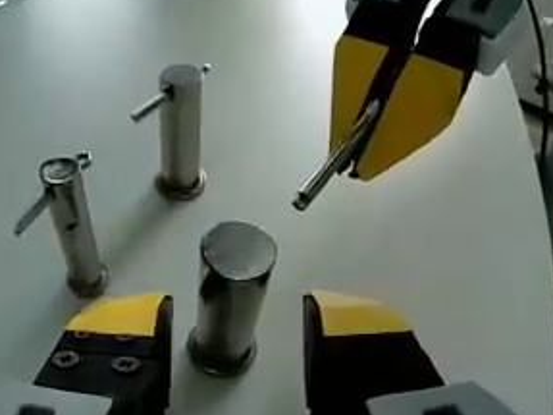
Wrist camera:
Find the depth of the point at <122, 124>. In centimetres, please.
Around 23.6 centimetres
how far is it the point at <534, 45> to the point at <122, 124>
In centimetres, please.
Around 243.3 centimetres
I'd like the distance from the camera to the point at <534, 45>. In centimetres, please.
Around 188.1 centimetres
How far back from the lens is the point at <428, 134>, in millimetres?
Around 128 millimetres
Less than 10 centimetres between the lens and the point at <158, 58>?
No
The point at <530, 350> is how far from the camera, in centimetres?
Around 16.5 centimetres
